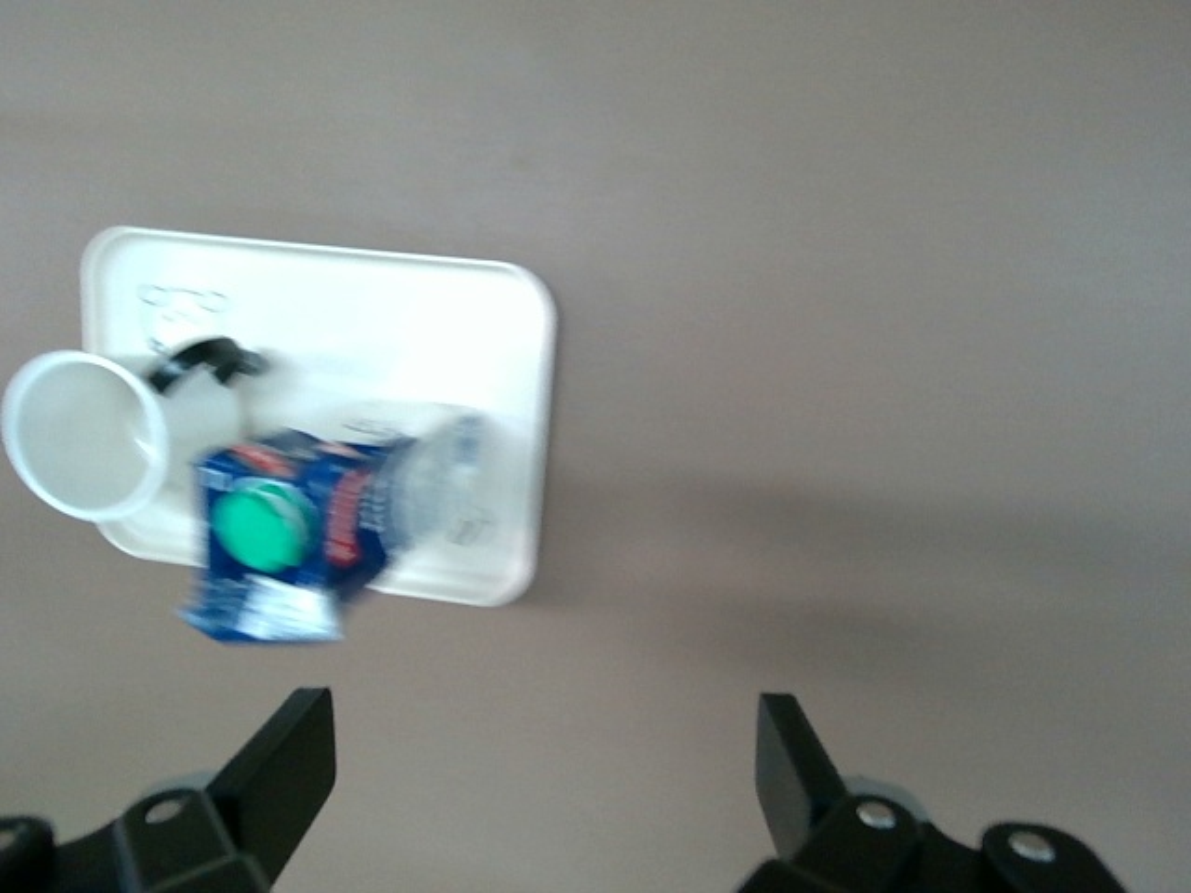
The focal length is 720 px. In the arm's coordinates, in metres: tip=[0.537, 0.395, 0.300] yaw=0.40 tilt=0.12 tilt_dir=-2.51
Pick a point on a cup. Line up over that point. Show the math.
Cup: pixel (101, 432)
Going straight down, the gripper lands at: (635, 475)
Offset right in the picture ≈ -0.329 m
Offset up in the picture ≈ 0.031 m
Picture right, in the arm's axes = (cos(yaw), sin(yaw)) = (cos(0.40), sin(0.40)) = (0.921, 0.389)
Picture up, in the arm's axes = (-sin(yaw), cos(yaw)) = (-0.389, 0.921)
Move = offset right × picture right + offset up × picture up = -0.329 × (0.921, 0.389) + 0.031 × (-0.389, 0.921) = (-0.315, -0.099) m
New position = tip + move = (0.537, 0.395) + (-0.315, -0.099) = (0.222, 0.296) m
Distance to move = √((-0.315)² + (-0.099)²) = 0.330 m
Lined up already (within 0.02 m)? 0.330 ≥ 0.02, so no
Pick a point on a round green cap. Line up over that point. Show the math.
Round green cap: pixel (257, 521)
Going straight down, the gripper lands at: (635, 475)
Offset right in the picture ≈ -0.131 m
Offset up in the picture ≈ 0.017 m, ignoring height (the point only appears below the landing spot because of the viewpoint)
Picture right, in the arm's axes = (cos(yaw), sin(yaw)) = (cos(0.40), sin(0.40)) = (0.921, 0.389)
Picture up, in the arm's axes = (-sin(yaw), cos(yaw)) = (-0.389, 0.921)
Move = offset right × picture right + offset up × picture up = -0.131 × (0.921, 0.389) + 0.017 × (-0.389, 0.921) = (-0.127, -0.035) m
New position = tip + move = (0.537, 0.395) + (-0.127, -0.035) = (0.410, 0.360) m
Distance to move = √((-0.127)² + (-0.035)²) = 0.132 m
Lined up already (within 0.02 m)? 0.132 ≥ 0.02, so no
